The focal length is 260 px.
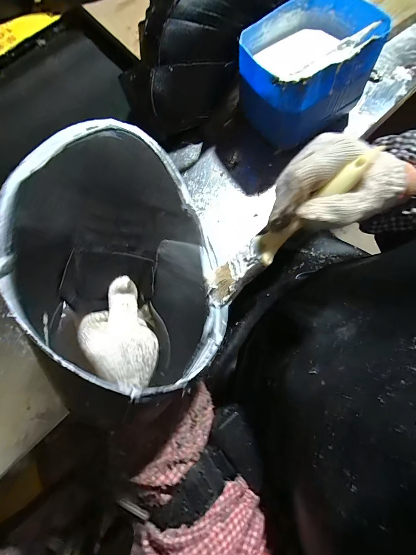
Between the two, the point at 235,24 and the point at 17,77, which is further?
the point at 17,77

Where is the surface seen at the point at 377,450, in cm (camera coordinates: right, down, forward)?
(10.3, 10.3, 16.8)

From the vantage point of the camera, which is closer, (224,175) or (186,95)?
(186,95)

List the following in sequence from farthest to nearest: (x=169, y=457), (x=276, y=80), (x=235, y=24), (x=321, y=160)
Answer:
(x=235, y=24)
(x=276, y=80)
(x=169, y=457)
(x=321, y=160)

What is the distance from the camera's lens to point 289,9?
0.339m

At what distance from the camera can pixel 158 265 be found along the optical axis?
279mm

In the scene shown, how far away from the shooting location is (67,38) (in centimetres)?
55.4

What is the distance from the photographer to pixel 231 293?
0.244 meters

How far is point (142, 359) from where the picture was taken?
24.6 cm

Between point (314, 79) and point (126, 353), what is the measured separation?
0.378 meters

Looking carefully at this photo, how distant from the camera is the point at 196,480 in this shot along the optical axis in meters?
0.242

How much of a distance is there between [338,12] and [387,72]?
16.8cm

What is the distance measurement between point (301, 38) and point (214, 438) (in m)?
0.552

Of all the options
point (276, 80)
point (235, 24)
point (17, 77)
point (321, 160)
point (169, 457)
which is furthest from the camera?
point (17, 77)

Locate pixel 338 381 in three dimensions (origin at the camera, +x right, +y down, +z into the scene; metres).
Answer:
(0.104, 0.081, 0.216)

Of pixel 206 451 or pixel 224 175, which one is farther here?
pixel 224 175

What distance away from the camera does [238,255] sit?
249 millimetres

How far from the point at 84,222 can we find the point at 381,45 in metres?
0.445

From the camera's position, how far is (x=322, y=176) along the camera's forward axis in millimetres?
186

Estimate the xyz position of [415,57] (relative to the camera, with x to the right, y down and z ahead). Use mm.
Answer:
(408, -433, 455)

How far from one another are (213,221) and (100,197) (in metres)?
0.187

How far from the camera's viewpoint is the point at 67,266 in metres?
0.228

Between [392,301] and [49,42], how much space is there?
32.76 inches
